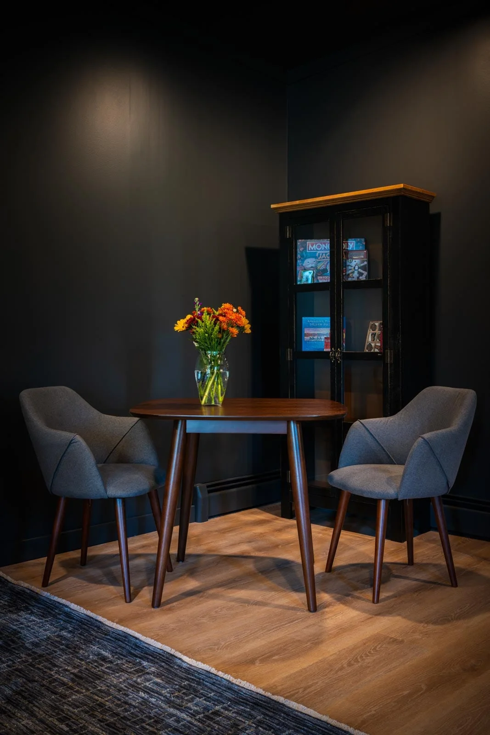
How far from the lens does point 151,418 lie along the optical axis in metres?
2.96

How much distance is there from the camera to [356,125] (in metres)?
4.63

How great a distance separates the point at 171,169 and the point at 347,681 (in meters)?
3.09

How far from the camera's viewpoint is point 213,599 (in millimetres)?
3021

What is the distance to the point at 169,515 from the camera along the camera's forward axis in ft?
9.75

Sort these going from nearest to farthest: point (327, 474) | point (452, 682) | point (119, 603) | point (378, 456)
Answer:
point (452, 682), point (119, 603), point (378, 456), point (327, 474)

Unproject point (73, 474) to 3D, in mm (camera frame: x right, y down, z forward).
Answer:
(-728, 454, 3020)

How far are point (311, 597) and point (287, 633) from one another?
0.83 feet

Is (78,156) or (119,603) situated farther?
(78,156)

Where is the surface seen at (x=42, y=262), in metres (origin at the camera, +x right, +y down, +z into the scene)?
(-1.04, -0.53, 3.64)

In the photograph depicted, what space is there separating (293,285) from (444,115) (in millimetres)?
1317

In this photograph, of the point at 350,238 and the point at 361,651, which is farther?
the point at 350,238

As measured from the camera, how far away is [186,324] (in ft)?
10.7

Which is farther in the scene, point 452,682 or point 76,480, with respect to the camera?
point 76,480

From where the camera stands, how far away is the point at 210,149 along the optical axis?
4531 mm

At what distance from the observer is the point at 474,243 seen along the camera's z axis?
4016 millimetres

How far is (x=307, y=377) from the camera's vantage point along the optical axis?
4.41m

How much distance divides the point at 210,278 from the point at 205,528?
156cm

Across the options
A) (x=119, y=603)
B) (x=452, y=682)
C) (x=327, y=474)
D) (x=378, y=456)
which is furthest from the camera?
(x=327, y=474)

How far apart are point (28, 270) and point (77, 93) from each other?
3.30 ft

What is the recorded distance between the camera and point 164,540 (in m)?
2.96

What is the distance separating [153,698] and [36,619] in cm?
81

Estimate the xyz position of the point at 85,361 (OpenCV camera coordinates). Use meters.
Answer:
(-0.86, -0.03, 3.84)
